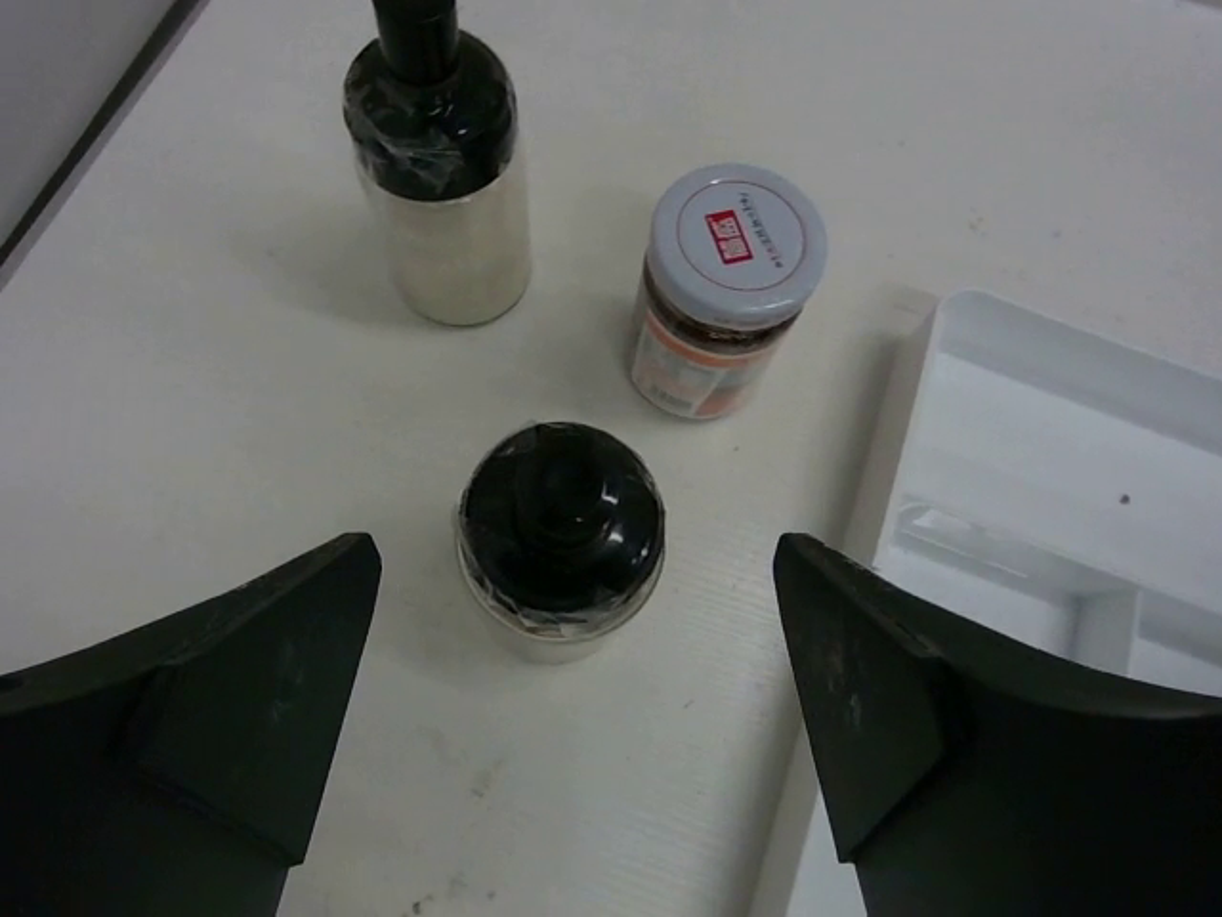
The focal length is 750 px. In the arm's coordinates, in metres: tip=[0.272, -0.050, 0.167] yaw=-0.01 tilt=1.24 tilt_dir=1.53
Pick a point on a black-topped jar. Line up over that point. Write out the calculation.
Black-topped jar: pixel (562, 516)
Where the gripper would land: (561, 594)
Gap right in the picture ≈ -0.001 m
Gap up in the picture ≈ 0.013 m
Picture right, in the arm's axes = (cos(yaw), sin(yaw)) = (cos(-0.01), sin(-0.01)) = (1.000, -0.010)
Picture up, in the arm's axes = (-sin(yaw), cos(yaw)) = (0.010, 1.000)
Move = gap right × picture right + gap up × picture up = -0.001 × (1.000, -0.010) + 0.013 × (0.010, 1.000) = (-0.001, 0.013) m
New position = tip + move = (0.272, -0.050) + (-0.001, 0.013) = (0.271, -0.037) m
Length of the move = √((-0.001)² + 0.013²) = 0.013 m
Lined up before moving (within 0.02 m)? 0.013 < 0.02, so yes
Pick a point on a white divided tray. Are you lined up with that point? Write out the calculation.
White divided tray: pixel (1041, 495)
Where the gripper would land: (561, 594)
Gap right in the picture ≈ 0.218 m
Gap up in the picture ≈ 0.067 m
Picture right, in the arm's axes = (cos(yaw), sin(yaw)) = (cos(-0.01), sin(-0.01)) = (1.000, -0.010)
Picture up, in the arm's axes = (-sin(yaw), cos(yaw)) = (0.010, 1.000)
Move = gap right × picture right + gap up × picture up = 0.218 × (1.000, -0.010) + 0.067 × (0.010, 1.000) = (0.219, 0.065) m
New position = tip + move = (0.272, -0.050) + (0.219, 0.065) = (0.491, 0.015) m
Length of the move = √(0.219² + 0.065²) = 0.228 m
Lined up (within 0.02 m)? 0.228 ≥ 0.02, so no
